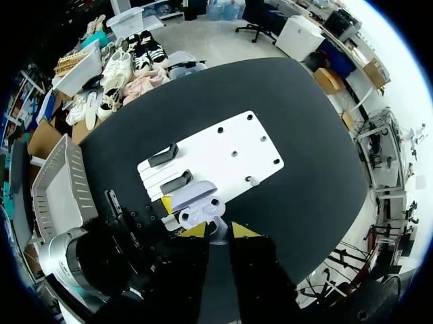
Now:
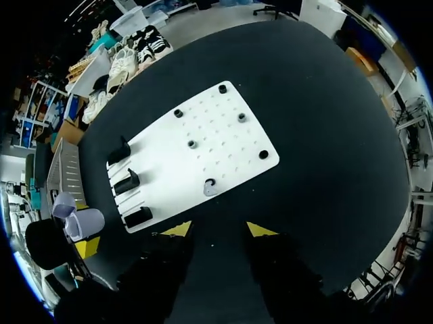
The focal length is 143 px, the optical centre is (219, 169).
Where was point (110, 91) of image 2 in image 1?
[107, 93]
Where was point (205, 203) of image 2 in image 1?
[243, 194]
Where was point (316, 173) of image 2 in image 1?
[303, 172]
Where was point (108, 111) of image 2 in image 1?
[129, 114]
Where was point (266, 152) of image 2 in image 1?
[278, 160]
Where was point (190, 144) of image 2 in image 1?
[233, 153]
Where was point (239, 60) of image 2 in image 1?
[255, 94]
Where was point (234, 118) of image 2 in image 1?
[258, 138]
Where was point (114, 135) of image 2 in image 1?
[144, 139]
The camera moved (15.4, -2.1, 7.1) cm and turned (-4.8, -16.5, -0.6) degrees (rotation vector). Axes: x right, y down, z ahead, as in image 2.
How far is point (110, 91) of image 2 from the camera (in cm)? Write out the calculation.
Same point in image 1: (107, 93)
Lens distortion: too large to triangulate
Depth by eye ~ 46.2 cm
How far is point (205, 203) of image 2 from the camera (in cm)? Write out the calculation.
Same point in image 1: (243, 194)
Lens distortion: small
With the camera's turn undone = (243, 194) rotated by (4.8, 16.5, 0.6) degrees = (288, 184)
Parallax in x = 288 - 205 = 83 px
Pixels from centre = 288 - 219 = 69 px
Depth = (focal length * move right - pixels from centre * move ahead) / parallax = (143 * 15.4 - 69 * 7.1) / 83 = (2202.2 - 489.9) / 83 = 1712.3 / 83 = 20.6 cm
